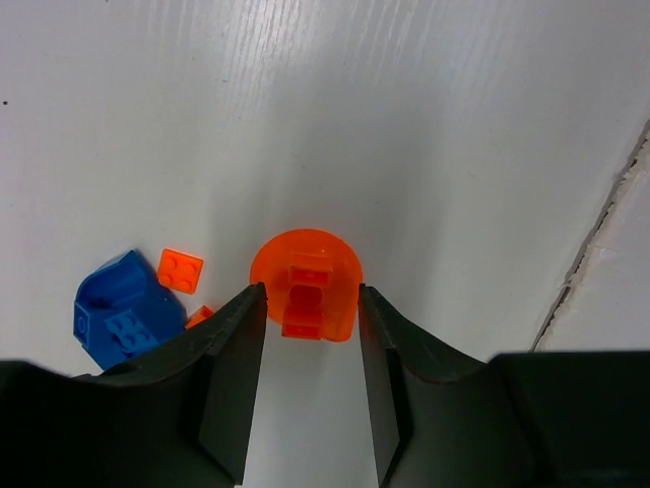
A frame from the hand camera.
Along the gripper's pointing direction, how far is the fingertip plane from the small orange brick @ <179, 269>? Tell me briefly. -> 1.5 centimeters more.
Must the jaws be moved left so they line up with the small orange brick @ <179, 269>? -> yes
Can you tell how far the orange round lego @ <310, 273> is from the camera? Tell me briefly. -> 14.7 centimeters from the camera.
